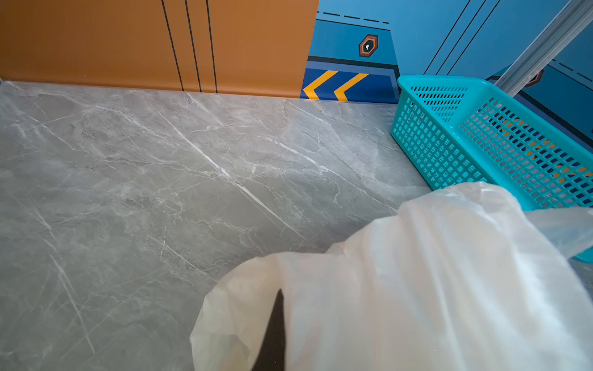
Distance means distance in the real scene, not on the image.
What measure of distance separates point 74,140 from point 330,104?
491 mm

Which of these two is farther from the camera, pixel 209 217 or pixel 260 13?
pixel 260 13

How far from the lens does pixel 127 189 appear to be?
297 millimetres

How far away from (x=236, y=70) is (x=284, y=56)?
0.112 metres

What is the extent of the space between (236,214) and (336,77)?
0.402 meters

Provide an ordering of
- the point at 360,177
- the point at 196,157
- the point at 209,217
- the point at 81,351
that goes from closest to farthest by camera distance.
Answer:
the point at 81,351 < the point at 209,217 < the point at 196,157 < the point at 360,177

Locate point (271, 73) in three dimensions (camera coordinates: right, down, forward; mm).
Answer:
(-45, -234, 480)

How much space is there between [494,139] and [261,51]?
54.2 cm

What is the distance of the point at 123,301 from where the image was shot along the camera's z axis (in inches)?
8.67

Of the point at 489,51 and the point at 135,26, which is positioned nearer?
the point at 135,26

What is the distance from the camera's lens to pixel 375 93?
562mm

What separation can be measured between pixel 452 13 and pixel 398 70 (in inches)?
5.26

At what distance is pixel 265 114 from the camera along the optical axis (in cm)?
45.0

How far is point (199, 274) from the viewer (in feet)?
0.812

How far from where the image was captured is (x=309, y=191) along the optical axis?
0.347 metres

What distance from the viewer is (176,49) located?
41.5 centimetres

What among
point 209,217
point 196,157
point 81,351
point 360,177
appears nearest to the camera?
point 81,351

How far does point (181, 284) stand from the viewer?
238mm

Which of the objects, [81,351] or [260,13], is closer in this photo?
[81,351]

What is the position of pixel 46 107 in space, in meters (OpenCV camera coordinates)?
(-0.421, -0.119, 0.358)

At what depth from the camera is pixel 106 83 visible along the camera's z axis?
441 mm

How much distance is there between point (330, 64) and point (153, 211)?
0.452 m

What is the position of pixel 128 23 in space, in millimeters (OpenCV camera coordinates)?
(-293, -267, 376)
